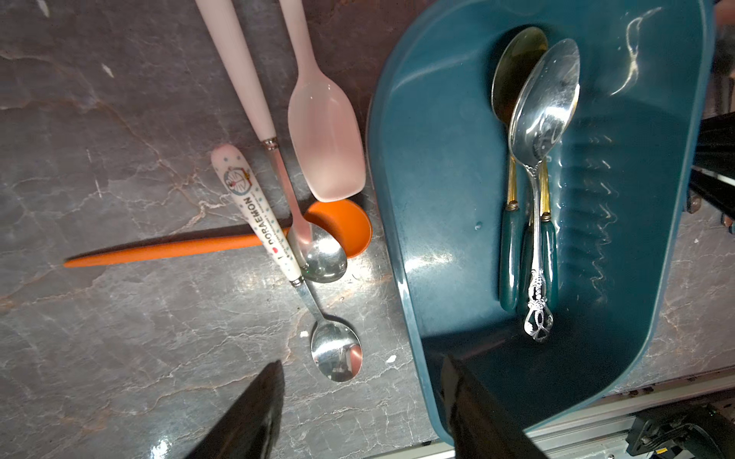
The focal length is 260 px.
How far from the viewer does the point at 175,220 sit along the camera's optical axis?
15.2 centimetres

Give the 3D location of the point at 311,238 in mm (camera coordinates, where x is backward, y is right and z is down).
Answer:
(-158, -33, 6)

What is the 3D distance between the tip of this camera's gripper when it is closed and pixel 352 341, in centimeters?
10.2

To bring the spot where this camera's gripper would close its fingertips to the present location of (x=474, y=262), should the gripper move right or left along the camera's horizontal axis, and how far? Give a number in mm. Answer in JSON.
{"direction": "right", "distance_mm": 87}

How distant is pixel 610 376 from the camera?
0.19 m

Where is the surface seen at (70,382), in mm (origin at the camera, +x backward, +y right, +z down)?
(-170, -194, 96)

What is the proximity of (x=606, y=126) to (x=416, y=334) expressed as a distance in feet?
0.57

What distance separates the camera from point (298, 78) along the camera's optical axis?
13.7 centimetres

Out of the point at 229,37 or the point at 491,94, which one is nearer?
the point at 229,37

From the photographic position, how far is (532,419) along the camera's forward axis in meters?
0.18

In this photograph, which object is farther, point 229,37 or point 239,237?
point 239,237

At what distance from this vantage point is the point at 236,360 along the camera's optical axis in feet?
0.62

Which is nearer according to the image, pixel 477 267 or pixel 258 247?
pixel 258 247

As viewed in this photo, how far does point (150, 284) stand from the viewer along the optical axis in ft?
0.53

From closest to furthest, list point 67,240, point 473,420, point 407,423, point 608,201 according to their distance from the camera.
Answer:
point 473,420 → point 67,240 → point 608,201 → point 407,423

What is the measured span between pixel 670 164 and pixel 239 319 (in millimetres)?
279

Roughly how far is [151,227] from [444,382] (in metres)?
0.17

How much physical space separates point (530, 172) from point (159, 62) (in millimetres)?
228

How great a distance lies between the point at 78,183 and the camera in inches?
5.40

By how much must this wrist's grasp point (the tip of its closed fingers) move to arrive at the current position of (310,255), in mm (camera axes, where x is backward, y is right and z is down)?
(-67, -34, -34)

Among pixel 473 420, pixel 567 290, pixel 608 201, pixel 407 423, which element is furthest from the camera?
pixel 407 423

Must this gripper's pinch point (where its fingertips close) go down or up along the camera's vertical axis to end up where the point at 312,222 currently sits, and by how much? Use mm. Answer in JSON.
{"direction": "up", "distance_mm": 53}

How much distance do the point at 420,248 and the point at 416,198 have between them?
37 millimetres

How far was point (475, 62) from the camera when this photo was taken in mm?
156

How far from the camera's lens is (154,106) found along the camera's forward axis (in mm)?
133

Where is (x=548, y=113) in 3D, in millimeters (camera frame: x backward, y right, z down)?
(-157, 112, -65)

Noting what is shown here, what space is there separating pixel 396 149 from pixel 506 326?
178 millimetres
